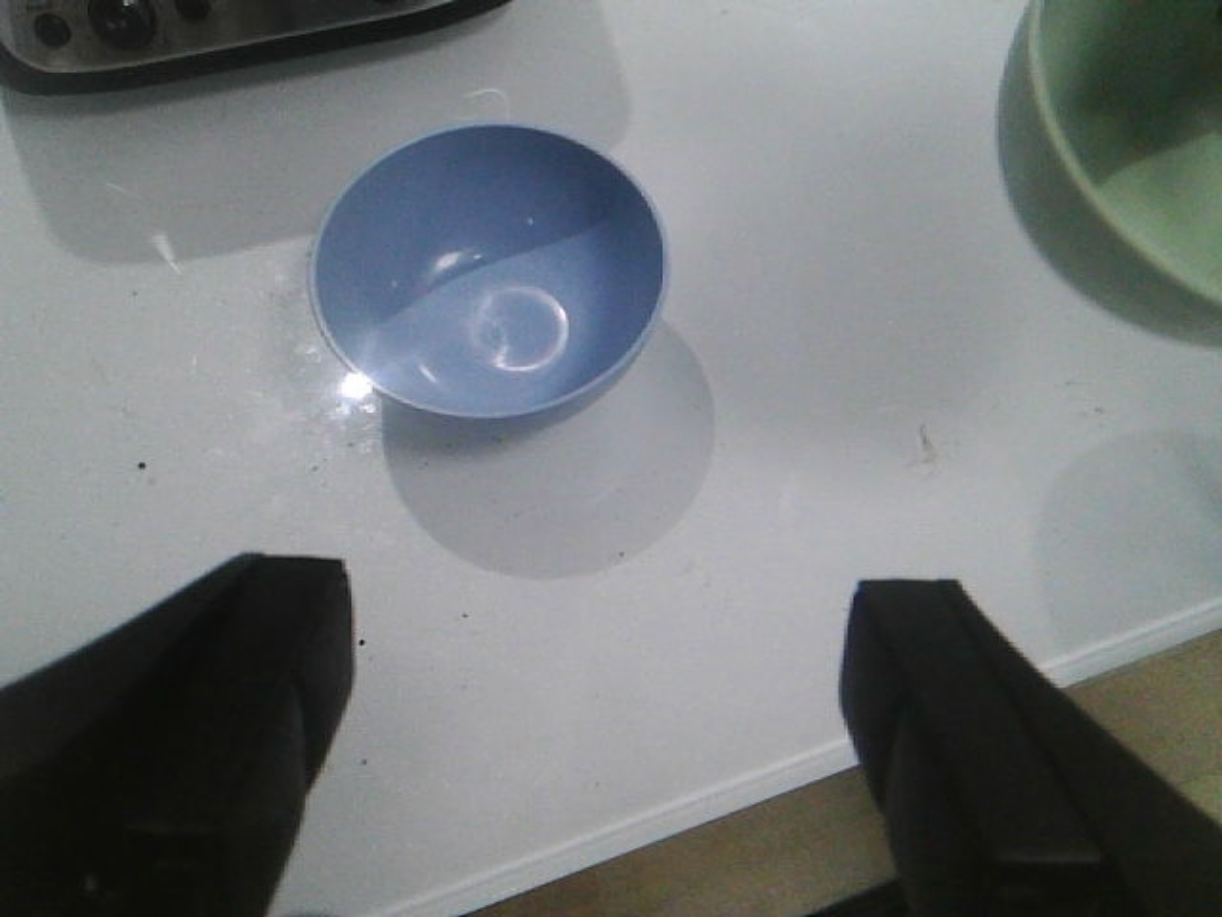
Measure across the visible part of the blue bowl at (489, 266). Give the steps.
Real size: about 13.3 cm
Edges: (312, 271), (665, 271)
Apparent size = 665 - 312 = 353 px
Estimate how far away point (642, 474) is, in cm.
37.6
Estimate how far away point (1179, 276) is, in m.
0.217
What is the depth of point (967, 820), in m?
0.074
